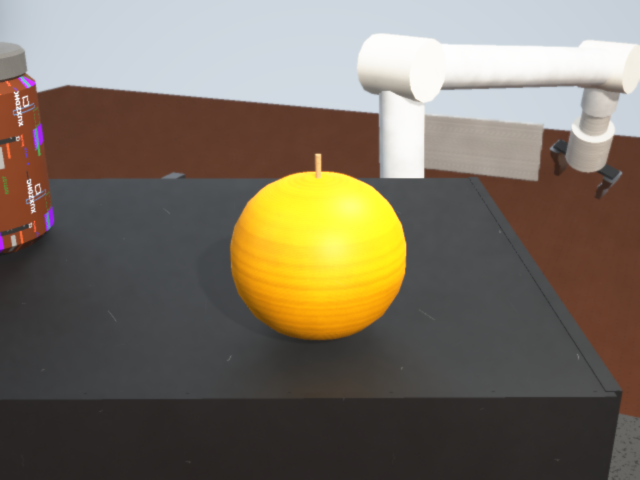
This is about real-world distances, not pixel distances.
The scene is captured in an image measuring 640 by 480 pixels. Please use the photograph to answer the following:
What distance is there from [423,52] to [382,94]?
64 mm

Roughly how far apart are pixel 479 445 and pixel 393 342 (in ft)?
0.19

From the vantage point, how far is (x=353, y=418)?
31.0 centimetres

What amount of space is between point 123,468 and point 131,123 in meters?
4.95

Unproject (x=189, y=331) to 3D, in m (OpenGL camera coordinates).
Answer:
(-0.060, -0.042, -0.357)

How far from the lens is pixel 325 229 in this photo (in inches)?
12.25

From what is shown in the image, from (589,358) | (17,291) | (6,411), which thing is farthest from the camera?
(17,291)

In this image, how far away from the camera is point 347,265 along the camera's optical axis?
1.021 ft

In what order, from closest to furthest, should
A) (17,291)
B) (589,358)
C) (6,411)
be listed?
(6,411), (589,358), (17,291)

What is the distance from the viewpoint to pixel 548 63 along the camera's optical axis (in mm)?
932

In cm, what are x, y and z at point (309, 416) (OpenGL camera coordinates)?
(-0.4, -7.0, -30.9)

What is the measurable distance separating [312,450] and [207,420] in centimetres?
4.4

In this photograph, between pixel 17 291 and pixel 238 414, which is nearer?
pixel 238 414

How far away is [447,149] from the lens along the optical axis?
4.00m

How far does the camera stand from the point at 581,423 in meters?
0.31

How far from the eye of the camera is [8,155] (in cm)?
42.4

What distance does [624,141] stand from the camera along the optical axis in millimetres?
4621

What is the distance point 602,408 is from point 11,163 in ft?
1.06

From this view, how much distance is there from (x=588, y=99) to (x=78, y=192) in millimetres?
776

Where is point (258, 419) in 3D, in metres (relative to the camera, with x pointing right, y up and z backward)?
(-0.025, -0.072, -0.310)

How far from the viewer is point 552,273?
9.267ft

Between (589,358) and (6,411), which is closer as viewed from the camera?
(6,411)
